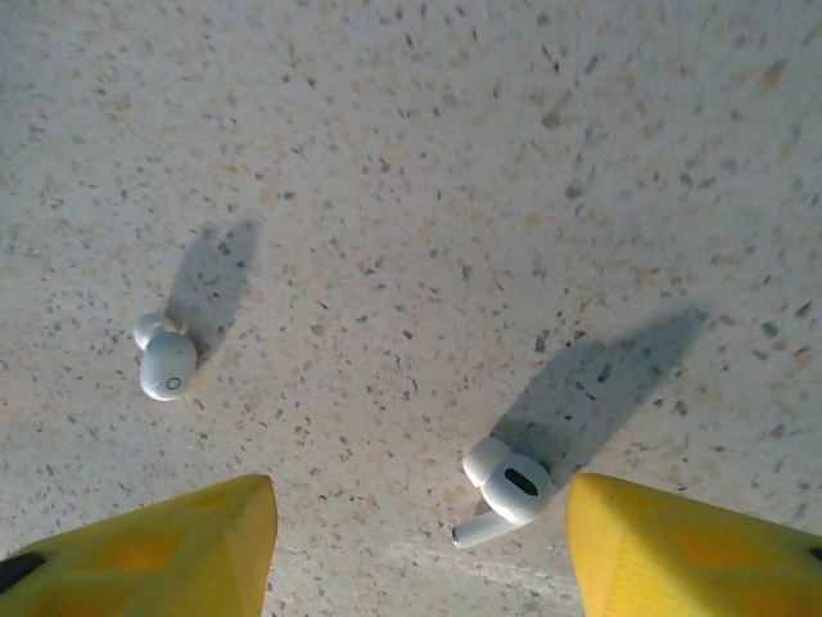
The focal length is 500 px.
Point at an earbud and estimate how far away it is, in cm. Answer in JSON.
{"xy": [170, 359], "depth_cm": 15.1}
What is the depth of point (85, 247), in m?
0.17
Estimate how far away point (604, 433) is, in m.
0.12
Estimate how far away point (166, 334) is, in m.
0.15
